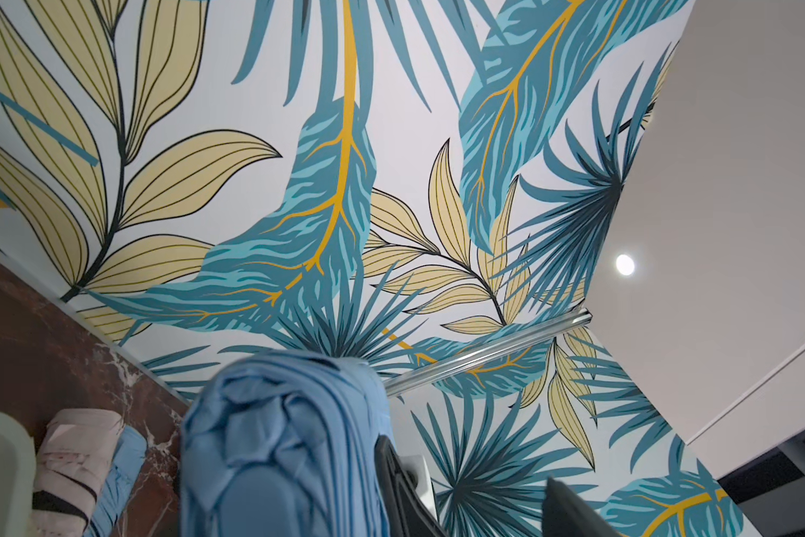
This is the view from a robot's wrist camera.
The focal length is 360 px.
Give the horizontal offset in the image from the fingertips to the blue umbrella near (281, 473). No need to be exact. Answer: left 2 cm
